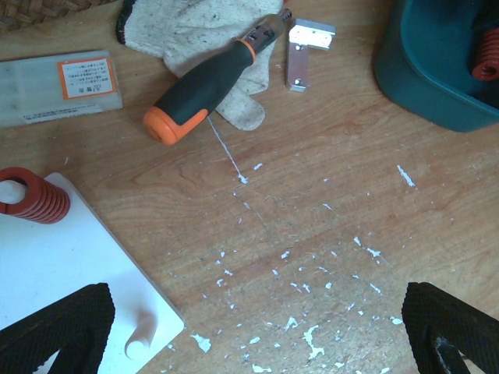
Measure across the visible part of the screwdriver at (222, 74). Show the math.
Real size ~ 3.1 cm
Opposite edges: (207, 58), (233, 85)
Apparent size = sqrt((233 - 207)**2 + (85 - 58)**2) = 37 px
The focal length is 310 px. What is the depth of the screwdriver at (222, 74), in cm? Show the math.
Depth = focal length * real size / apparent size = 310 * 3.1 / 37 = 26.0 cm
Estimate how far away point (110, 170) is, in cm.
26.0
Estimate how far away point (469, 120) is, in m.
0.300
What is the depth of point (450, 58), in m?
0.357
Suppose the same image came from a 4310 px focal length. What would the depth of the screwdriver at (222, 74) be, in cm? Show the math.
Depth = focal length * real size / apparent size = 4310 * 3.1 / 37 = 361.1 cm
